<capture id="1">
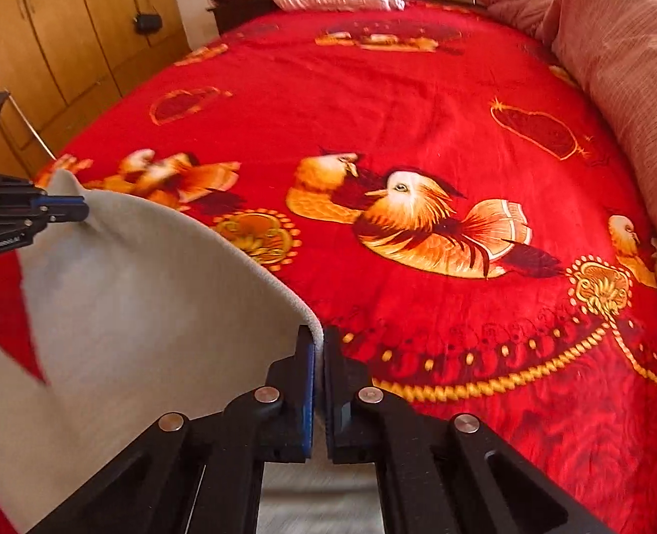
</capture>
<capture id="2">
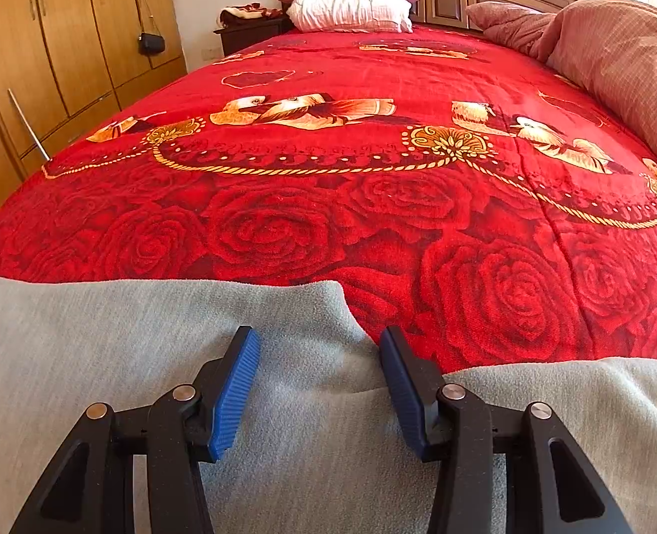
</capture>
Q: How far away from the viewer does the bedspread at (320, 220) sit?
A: 16.3 centimeters
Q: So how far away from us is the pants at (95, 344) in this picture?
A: 10.7 centimeters
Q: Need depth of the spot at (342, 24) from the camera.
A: 98.5 centimeters
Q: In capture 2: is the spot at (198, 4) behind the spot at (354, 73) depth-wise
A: yes
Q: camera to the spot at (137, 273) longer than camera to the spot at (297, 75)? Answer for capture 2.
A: no
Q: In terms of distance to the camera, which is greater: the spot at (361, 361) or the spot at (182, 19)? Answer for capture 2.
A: the spot at (182, 19)
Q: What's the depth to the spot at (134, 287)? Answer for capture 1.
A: 20.6 centimeters
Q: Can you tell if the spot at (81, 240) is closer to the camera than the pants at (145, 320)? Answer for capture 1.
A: no
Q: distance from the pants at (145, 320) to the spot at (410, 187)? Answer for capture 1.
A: 23.4 centimeters
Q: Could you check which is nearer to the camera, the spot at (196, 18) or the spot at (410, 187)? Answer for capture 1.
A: the spot at (410, 187)
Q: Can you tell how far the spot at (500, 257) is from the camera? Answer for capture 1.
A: 20.0 centimeters
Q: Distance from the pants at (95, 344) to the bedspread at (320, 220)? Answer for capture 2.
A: 13.0 centimeters
